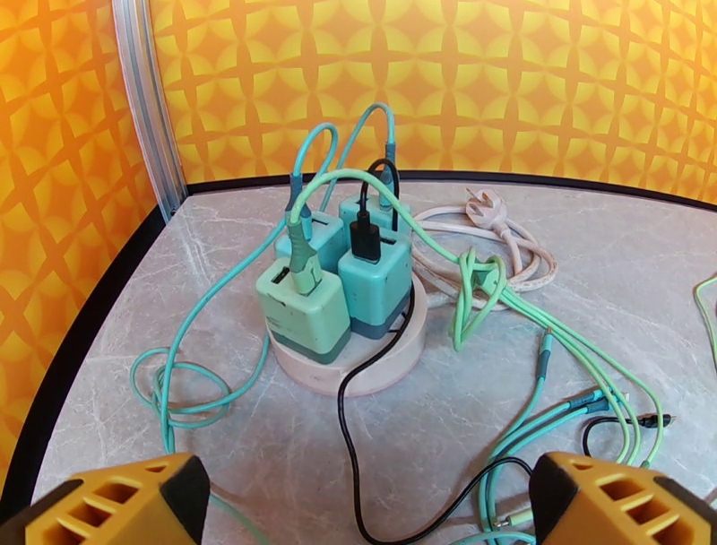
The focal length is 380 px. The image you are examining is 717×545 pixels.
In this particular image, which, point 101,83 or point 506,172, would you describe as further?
point 506,172

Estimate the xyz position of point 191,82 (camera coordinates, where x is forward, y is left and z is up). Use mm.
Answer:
(361, 204, 242)

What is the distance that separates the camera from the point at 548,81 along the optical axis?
1.124 ft

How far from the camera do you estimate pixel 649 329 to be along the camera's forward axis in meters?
0.228

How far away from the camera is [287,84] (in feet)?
1.214

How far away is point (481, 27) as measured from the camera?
31.3 cm

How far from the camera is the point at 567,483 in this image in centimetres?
7.0

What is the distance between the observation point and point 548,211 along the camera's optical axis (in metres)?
0.351

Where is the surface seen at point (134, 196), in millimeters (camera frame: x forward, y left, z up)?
(379, 274, 108)

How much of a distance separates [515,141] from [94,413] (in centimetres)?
49.4

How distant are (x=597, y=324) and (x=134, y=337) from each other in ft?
1.155

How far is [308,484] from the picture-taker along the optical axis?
6.83 inches

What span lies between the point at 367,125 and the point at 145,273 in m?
0.284

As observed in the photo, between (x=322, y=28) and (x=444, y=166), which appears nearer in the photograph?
(x=322, y=28)

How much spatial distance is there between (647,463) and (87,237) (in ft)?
1.620

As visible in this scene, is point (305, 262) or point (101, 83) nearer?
point (305, 262)

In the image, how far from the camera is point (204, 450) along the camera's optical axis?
0.613 feet

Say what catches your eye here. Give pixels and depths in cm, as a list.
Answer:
- round pale socket hub [387, 369]: 20.8 cm
- plug [488, 220]: 30.6 cm
